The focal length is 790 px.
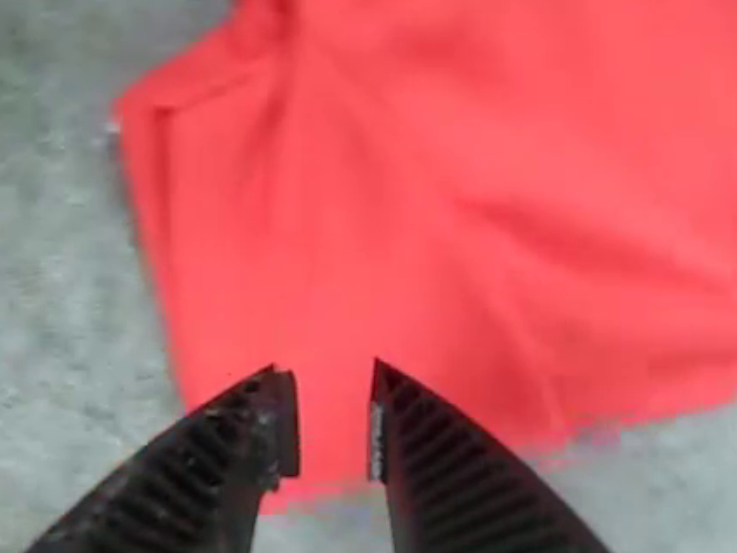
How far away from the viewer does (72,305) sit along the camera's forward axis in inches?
7.56

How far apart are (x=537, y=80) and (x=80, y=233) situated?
0.12 meters

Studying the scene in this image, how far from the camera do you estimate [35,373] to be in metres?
0.19

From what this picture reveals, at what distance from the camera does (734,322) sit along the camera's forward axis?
0.832ft

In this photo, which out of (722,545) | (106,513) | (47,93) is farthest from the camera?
(722,545)

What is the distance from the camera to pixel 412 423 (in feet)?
0.39

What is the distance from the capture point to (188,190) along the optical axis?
0.636ft

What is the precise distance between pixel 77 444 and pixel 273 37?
0.11 meters

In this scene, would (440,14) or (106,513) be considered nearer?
(106,513)

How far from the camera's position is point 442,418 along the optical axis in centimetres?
11.8

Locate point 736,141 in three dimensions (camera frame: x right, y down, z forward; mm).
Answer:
(110, -40, 239)

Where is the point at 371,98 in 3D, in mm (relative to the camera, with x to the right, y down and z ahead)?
(1, -46, 202)

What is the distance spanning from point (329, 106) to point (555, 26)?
6.6 cm

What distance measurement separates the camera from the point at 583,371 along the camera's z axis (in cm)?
24.0

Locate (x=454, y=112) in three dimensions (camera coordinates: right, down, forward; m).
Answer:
(0.023, -0.044, 0.210)

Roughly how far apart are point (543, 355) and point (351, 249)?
6.9cm

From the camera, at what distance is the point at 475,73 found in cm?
20.9

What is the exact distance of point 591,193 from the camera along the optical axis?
8.97 inches

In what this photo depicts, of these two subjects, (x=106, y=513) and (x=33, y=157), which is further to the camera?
(x=33, y=157)

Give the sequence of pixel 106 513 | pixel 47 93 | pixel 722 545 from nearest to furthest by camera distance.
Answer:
pixel 106 513 < pixel 47 93 < pixel 722 545

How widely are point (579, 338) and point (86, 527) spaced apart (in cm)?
17.4

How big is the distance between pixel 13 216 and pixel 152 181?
32mm

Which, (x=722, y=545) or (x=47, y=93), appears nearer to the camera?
(x=47, y=93)
